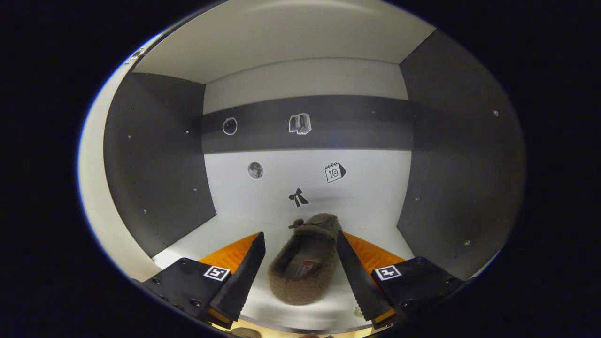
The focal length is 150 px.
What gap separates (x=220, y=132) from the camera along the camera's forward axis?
0.302m

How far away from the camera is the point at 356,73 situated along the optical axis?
0.222m

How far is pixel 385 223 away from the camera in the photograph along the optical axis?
279 mm

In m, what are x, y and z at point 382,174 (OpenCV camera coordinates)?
(0.159, 0.004, 0.259)

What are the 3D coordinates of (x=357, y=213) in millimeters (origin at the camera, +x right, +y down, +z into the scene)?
(117, 97, 286)

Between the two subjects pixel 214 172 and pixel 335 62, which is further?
pixel 214 172

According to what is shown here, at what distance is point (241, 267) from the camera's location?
3.02 inches

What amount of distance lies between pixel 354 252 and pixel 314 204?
0.652ft

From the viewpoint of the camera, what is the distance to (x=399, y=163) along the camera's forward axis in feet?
0.814

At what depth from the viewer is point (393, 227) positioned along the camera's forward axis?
272 millimetres

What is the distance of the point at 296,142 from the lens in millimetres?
277

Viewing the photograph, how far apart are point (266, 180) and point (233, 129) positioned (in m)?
0.149

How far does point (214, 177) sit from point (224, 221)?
5.13 inches

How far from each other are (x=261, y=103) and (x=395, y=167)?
0.307 metres

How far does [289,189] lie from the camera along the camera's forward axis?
0.986 feet

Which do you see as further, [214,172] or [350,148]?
[214,172]

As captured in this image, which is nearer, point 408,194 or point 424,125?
point 424,125
